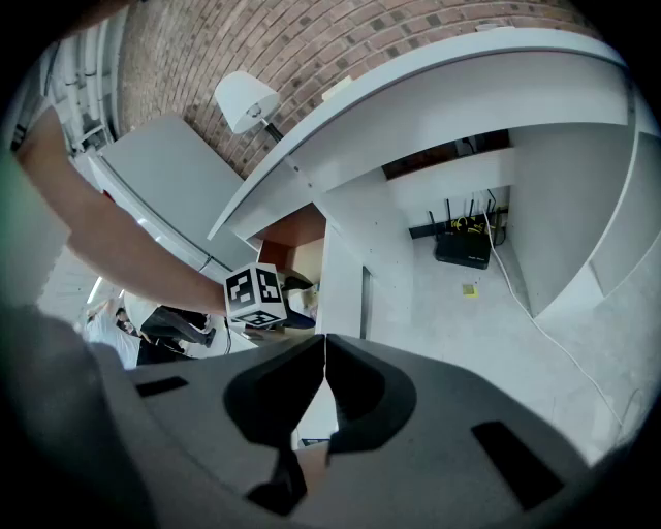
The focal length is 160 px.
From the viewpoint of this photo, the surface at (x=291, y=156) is 19 centimeters away.
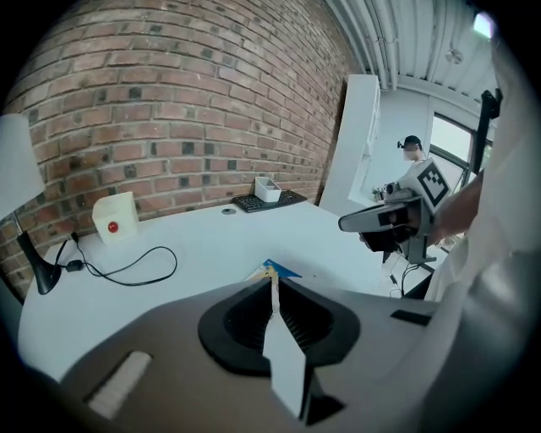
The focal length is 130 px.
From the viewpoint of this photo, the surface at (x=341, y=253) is 37 centimeters away.
